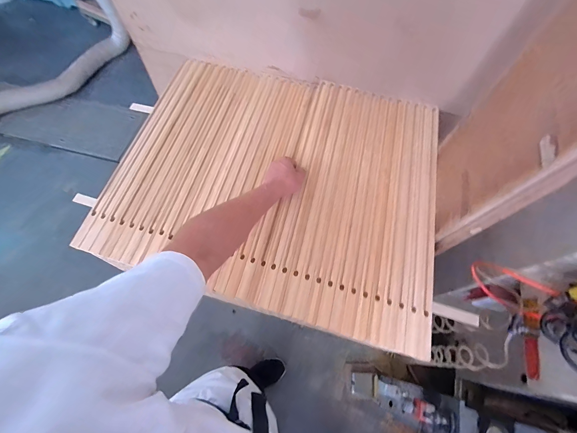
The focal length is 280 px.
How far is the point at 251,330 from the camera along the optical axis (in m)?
1.402

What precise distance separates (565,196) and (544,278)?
19.4 centimetres

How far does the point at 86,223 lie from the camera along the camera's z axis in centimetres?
63.4

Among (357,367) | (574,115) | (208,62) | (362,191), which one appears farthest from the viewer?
(357,367)

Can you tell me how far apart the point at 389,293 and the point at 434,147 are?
42.1 cm

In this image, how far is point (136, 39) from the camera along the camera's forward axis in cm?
88.5

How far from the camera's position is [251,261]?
0.607 meters

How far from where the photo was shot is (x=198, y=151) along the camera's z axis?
0.738 m

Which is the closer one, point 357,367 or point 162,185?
point 162,185

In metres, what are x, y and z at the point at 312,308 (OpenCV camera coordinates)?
(0.048, 0.182, 0.547)

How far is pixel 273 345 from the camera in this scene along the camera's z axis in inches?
55.08

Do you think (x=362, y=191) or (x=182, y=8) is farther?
(x=182, y=8)

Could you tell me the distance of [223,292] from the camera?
582 mm

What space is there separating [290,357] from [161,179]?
110.4 cm

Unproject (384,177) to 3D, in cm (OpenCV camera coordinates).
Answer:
(23.8, -9.7, 69.3)

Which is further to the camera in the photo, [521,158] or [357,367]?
[357,367]

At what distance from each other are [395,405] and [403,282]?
0.804m

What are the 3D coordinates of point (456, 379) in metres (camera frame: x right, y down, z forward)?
(0.634, 0.614, 1.056)

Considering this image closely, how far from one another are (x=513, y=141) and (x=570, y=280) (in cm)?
42.0

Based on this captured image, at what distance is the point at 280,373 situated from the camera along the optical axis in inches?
50.26

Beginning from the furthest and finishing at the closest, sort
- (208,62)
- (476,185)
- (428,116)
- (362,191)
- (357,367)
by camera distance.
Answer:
(357,367), (208,62), (428,116), (362,191), (476,185)

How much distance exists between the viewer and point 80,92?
2166 millimetres

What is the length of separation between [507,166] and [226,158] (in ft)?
1.916
